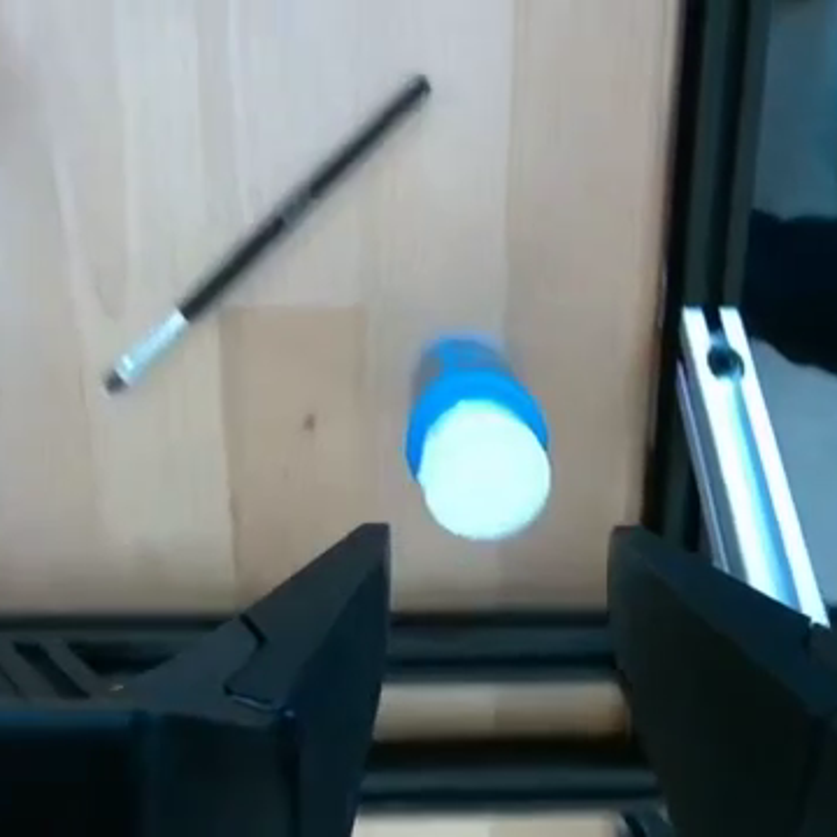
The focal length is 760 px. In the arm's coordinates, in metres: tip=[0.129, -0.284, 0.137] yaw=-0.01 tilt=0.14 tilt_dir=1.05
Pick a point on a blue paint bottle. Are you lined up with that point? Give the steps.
Blue paint bottle: pixel (477, 442)
Going straight down, the gripper lands at: (462, 470)
Gap right in the image ≈ 0.003 m
Gap up in the image ≈ 0.005 m
Image right, in the arm's axes = (cos(yaw), sin(yaw)) = (cos(-0.01), sin(-0.01)) = (1.000, -0.010)
Image up, in the arm's axes = (-sin(yaw), cos(yaw)) = (0.010, 1.000)
Move = gap right * image right + gap up * image up = 0.003 * (1.000, -0.010) + 0.005 * (0.010, 1.000) = (0.003, 0.005) m
Goal = tip + move = (0.129, -0.284) + (0.003, 0.005) = (0.132, -0.279) m
Distance to move = sqrt(0.003^2 + 0.005^2) = 0.006 m
Lined up (within 0.02 m)? 0.006 < 0.02, so yes
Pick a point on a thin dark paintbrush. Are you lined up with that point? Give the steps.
Thin dark paintbrush: pixel (268, 233)
Going straight down, the gripper lands at: (462, 470)
Gap right in the image ≈ -0.050 m
Gap up in the image ≈ 0.049 m
Image right, in the arm's axes = (cos(yaw), sin(yaw)) = (cos(-0.01), sin(-0.01)) = (1.000, -0.010)
Image up, in the arm's axes = (-sin(yaw), cos(yaw)) = (0.010, 1.000)
Move = gap right * image right + gap up * image up = -0.050 * (1.000, -0.010) + 0.049 * (0.010, 1.000) = (-0.050, 0.050) m
Goal = tip + move = (0.129, -0.284) + (-0.050, 0.050) = (0.079, -0.234) m
Distance to move = sqrt((-0.050)^2 + 0.050^2) = 0.071 m
Lined up (within 0.02 m)? 0.071 >= 0.02, so no
